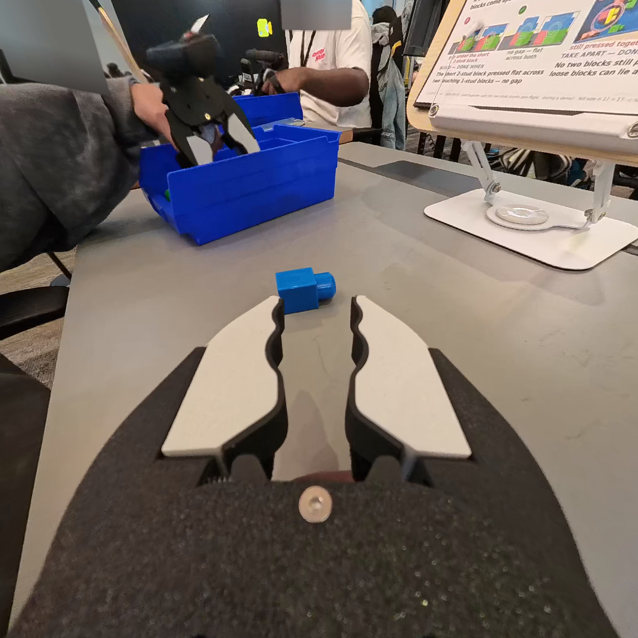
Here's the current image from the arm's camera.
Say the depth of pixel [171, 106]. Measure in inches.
About 13 in.

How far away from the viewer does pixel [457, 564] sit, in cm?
About 4 cm.

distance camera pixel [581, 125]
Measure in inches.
About 9 in.

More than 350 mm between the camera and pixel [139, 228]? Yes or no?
Yes.

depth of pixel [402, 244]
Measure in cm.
About 36 cm.

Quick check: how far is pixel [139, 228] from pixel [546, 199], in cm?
About 68 cm.

